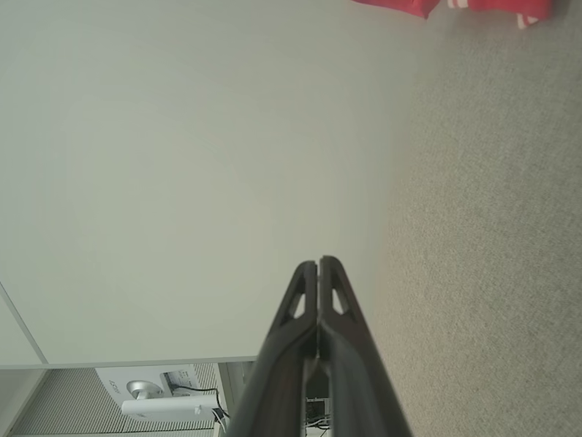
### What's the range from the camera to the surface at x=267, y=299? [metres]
0.969 metres

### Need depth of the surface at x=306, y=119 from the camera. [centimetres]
74.4 centimetres

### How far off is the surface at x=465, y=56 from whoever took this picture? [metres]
0.250 metres

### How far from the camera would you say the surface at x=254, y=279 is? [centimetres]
94.0 centimetres

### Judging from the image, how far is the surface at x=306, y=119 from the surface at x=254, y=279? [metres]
0.429 metres

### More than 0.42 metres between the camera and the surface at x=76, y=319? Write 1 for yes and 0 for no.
1

